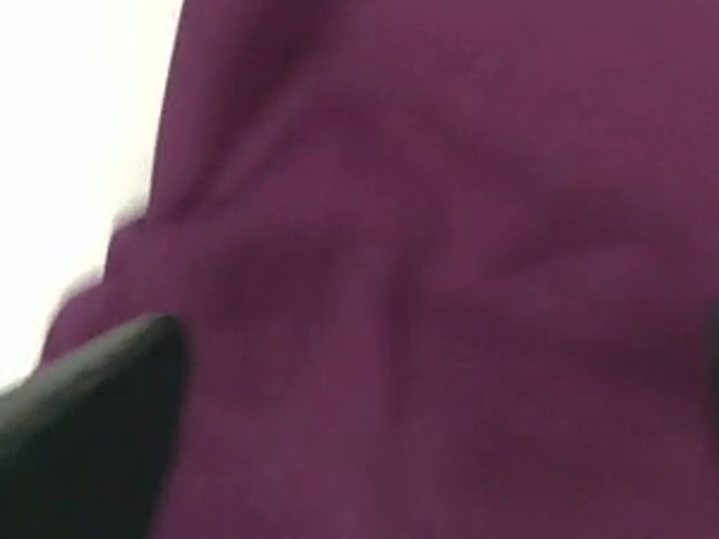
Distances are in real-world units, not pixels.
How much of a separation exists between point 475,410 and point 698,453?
0.177ft

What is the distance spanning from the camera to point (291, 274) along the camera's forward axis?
0.244 meters

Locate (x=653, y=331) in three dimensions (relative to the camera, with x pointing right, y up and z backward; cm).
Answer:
(6.7, -1.4, -21.1)

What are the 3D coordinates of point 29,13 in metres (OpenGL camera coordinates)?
(-0.098, 0.077, -0.293)

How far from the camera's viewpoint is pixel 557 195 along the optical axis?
21.2 cm

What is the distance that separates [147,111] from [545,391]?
0.142 m

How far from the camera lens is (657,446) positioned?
216 mm

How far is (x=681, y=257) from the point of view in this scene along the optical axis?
20.5cm

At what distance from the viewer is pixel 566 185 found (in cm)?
21.1

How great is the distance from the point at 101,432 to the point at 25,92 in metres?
0.198

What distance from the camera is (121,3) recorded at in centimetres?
28.1

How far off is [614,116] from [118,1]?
0.508 ft

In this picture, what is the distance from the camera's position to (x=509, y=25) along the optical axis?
0.686 ft

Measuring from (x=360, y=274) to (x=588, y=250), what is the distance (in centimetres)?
5.7

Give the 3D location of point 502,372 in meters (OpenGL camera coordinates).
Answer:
(0.035, -0.025, -0.230)

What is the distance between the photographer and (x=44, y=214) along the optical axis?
30.2cm

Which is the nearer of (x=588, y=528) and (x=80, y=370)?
(x=80, y=370)

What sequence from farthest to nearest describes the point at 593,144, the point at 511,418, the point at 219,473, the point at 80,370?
the point at 219,473
the point at 511,418
the point at 593,144
the point at 80,370

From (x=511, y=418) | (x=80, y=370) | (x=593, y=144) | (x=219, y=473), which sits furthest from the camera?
(x=219, y=473)

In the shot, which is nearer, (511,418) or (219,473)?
(511,418)

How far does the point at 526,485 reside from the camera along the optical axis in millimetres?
230

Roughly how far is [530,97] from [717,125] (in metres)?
0.042

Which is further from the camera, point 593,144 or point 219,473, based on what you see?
point 219,473
